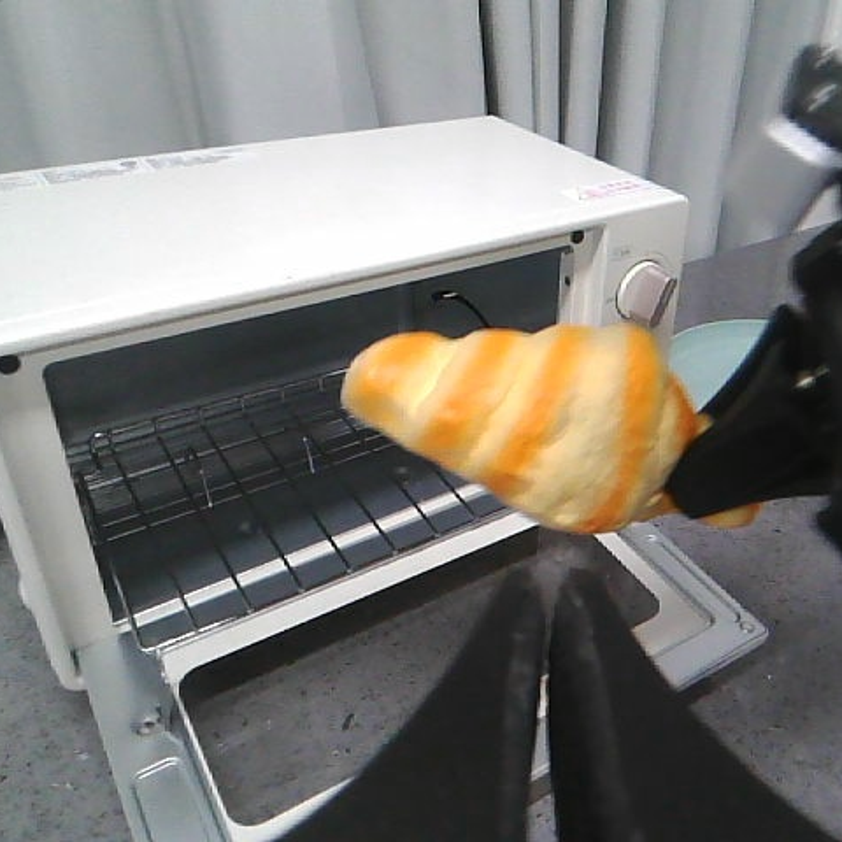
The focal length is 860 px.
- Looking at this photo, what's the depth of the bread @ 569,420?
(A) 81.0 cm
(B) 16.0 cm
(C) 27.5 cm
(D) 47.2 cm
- C
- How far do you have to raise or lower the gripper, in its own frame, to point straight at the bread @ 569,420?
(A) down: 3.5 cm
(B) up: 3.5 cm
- A
